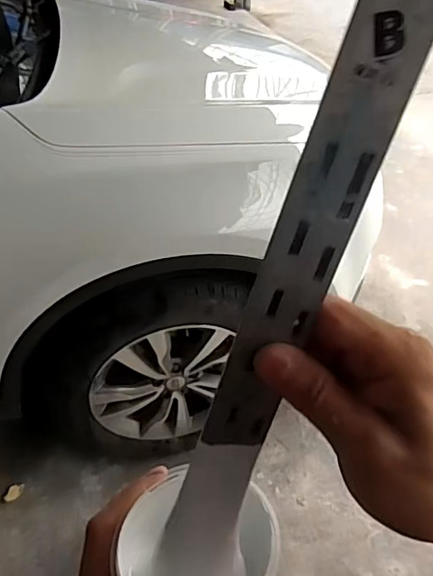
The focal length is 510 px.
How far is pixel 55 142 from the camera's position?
108.8 centimetres

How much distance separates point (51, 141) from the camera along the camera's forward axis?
3.546ft

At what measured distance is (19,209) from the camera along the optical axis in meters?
1.09

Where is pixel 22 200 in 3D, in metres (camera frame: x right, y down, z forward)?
(-0.420, -0.191, 1.094)

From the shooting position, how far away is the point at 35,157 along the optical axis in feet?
3.53

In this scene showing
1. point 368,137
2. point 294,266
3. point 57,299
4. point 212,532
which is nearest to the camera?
point 368,137

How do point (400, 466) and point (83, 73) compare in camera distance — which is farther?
point (83, 73)

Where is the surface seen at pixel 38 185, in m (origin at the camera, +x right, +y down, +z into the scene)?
(-0.390, -0.226, 1.101)

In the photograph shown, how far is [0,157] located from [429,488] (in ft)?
3.43

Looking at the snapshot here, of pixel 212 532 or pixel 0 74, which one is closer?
pixel 212 532

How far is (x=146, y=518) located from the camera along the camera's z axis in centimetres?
29.0

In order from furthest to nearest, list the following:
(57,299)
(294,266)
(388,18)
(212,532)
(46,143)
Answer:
(57,299), (46,143), (212,532), (294,266), (388,18)

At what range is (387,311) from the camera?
2163 millimetres

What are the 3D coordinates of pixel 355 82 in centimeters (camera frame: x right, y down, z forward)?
(4.8, -7.1, 16.9)

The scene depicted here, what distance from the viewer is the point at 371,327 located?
210mm

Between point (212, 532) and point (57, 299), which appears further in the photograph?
point (57, 299)

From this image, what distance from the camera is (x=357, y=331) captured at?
0.688ft

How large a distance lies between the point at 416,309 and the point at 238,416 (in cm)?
209.0

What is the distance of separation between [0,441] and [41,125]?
987mm

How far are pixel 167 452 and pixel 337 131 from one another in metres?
1.57

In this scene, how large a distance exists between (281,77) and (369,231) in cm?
58.8

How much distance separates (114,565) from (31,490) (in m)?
1.52

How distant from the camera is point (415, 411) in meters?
0.20
